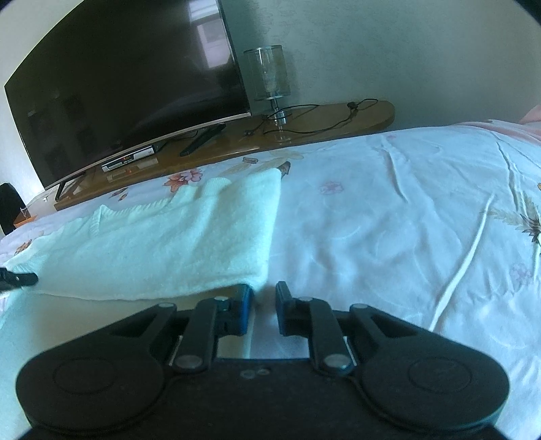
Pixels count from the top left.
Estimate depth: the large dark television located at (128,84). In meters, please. About 0.654 m.
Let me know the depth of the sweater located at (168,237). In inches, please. About 9.1 in.
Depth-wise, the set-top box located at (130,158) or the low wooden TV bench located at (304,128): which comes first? The low wooden TV bench.
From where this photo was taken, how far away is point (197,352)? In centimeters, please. About 6.0 cm.
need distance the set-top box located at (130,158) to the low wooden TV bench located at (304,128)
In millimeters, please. About 659 mm.
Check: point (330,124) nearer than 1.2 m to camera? Yes.
